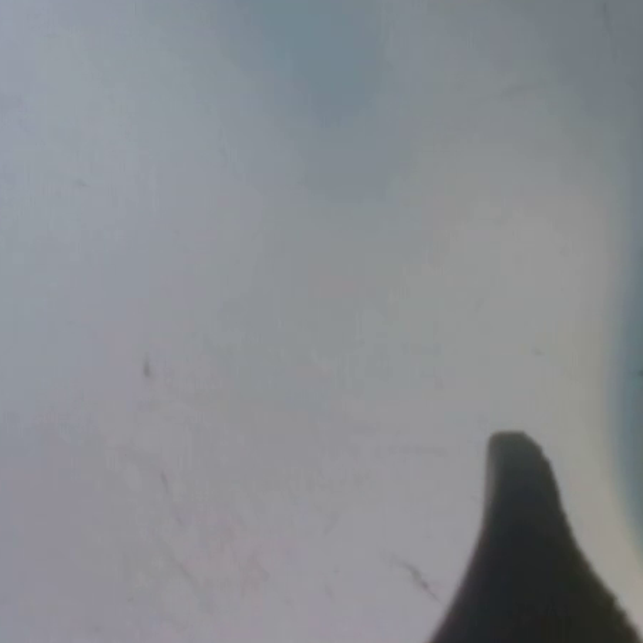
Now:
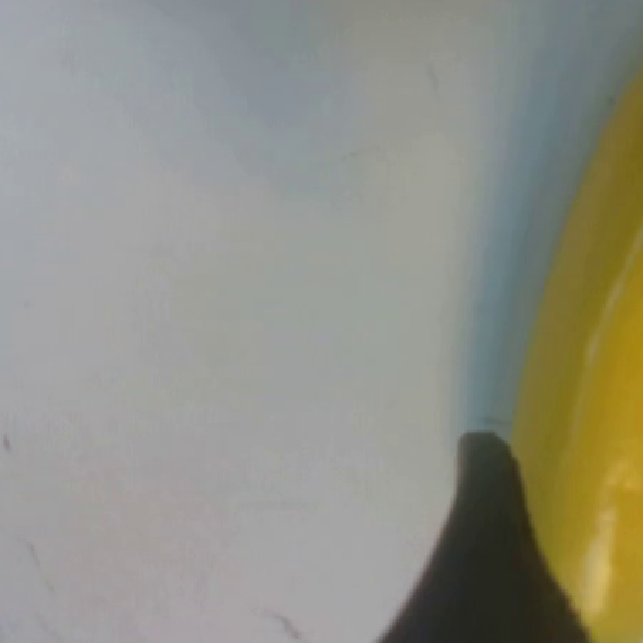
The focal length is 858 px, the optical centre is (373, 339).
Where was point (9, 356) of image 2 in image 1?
[155, 282]
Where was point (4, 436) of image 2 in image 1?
[145, 362]
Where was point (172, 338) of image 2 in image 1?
[318, 272]
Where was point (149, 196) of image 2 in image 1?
[306, 124]
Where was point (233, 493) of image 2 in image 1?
[368, 435]
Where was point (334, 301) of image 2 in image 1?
[487, 242]
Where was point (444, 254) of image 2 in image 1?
[610, 197]
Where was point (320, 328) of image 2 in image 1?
[470, 270]
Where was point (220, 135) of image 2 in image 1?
[383, 63]
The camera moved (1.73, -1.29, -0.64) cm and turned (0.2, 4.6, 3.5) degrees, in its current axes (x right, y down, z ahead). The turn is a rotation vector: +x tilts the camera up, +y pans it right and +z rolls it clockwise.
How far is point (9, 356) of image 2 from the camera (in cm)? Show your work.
In image 1: (155, 282)
Lens distortion: small
Corrected for the turn = (155, 282) rotated by (-0.2, -4.6, -3.5) degrees = (77, 300)
Disparity in x = 77 - 9 = 68 px
Pixels from centre = 77 - 373 = -296 px
Depth = (focal length * move right - pixels from centre * move ahead) / disparity = (858 * 1.73 - (-296) * (-0.64)) / 68 = (1484.34 - 189.44) / 68 = 1294.9 / 68 = 19.0 cm
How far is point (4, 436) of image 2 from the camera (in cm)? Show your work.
In image 1: (145, 362)
Lens distortion: small
Corrected for the turn = (145, 362) rotated by (-0.2, -4.6, -3.5) degrees = (71, 382)
Disparity in x = 71 - 4 = 67 px
Pixels from centre = 71 - 373 = -302 px
Depth = (focal length * move right - pixels from centre * move ahead) / disparity = (858 * 1.73 - (-302) * (-0.64)) / 67 = (1484.34 - 193.28) / 67 = 1291.06 / 67 = 19.3 cm
